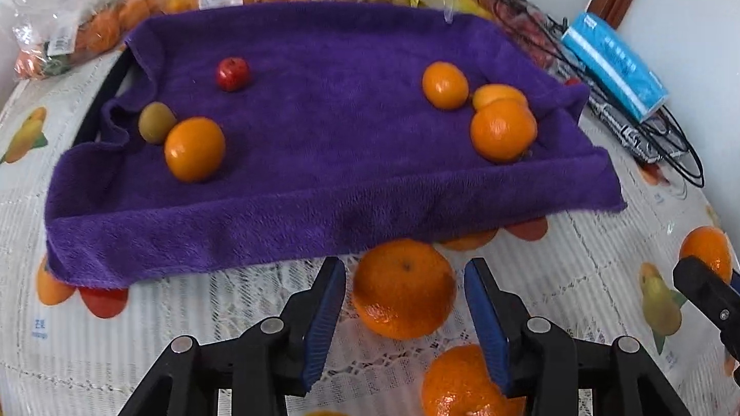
Which way, right or left, should the view swing so the shot moves off the tangerine at (x=403, y=293) and onto the red fruit at (x=232, y=73)? Answer: Left
If the red fruit at (x=232, y=73) gets picked up only if it is not farther from the camera than the tangerine at (x=403, y=293), does the red fruit at (x=232, y=73) get picked up? Answer: No
Suppose something hits the green-brown fruit at (x=156, y=121) on the side opposite the tangerine at (x=403, y=293). Does the green-brown fruit at (x=156, y=121) move left or right in the image? Answer: Right
If a depth map placed the red fruit at (x=232, y=73) at the distance where the tangerine at (x=403, y=293) really is, would the mapped distance for the red fruit at (x=232, y=73) be too low or too high? Answer: Too low
